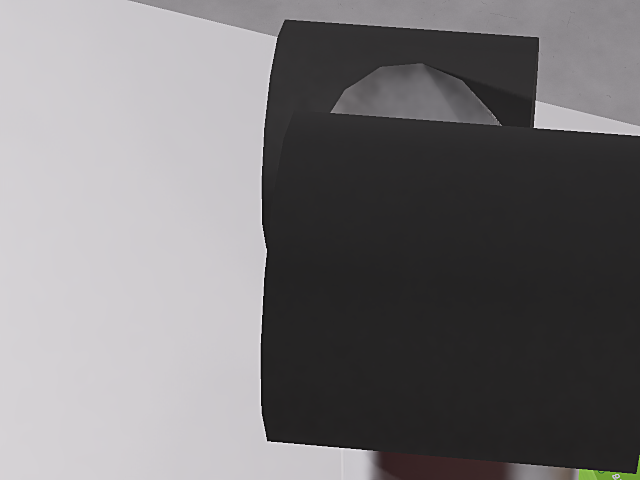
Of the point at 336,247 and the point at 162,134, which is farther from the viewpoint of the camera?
the point at 162,134

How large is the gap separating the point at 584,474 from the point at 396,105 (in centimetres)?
59.4

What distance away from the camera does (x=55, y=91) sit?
1382mm

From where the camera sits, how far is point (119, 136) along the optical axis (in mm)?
1358

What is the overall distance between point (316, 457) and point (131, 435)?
0.096 metres

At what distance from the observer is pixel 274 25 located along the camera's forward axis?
2.457 meters

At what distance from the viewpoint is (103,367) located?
4.106 ft

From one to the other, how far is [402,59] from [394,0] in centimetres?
177.5

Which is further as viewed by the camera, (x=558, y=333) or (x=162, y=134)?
(x=162, y=134)

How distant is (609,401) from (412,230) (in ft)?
0.172

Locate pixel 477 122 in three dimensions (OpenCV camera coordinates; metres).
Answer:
(0.039, -0.029, 0.592)

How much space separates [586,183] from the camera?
1.587 ft

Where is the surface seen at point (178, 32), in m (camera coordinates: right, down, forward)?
(-0.084, -0.123, 1.411)

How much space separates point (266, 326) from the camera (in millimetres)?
482

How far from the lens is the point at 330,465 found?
1207 mm

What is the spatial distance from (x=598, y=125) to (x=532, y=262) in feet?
2.912

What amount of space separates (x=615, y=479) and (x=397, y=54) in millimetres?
496

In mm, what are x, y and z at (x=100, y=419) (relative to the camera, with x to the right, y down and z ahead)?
(-113, 92, 1230)

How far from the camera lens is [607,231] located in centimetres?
47.7

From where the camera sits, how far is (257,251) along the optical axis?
1.300 meters
